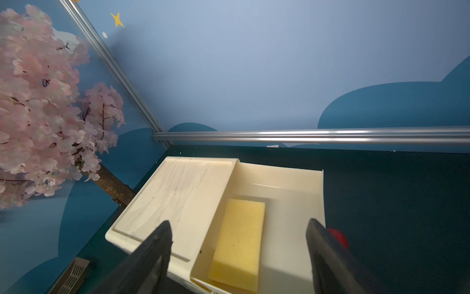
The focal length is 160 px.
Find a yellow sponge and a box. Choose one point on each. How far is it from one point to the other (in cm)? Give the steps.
Yellow sponge: at (234, 270), depth ~ 24.3 cm
Box: at (188, 189), depth ~ 31.6 cm
Gap across the image ~ 12.6 cm
Depth gap = 31.6 - 24.3 = 7.3 cm
Total distance = sqrt(gap across the image**2 + depth gap**2) = sqrt(12.6**2 + 7.3**2) = 14.6 cm
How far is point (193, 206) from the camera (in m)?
0.284
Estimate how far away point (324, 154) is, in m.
0.546
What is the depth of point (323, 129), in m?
0.523
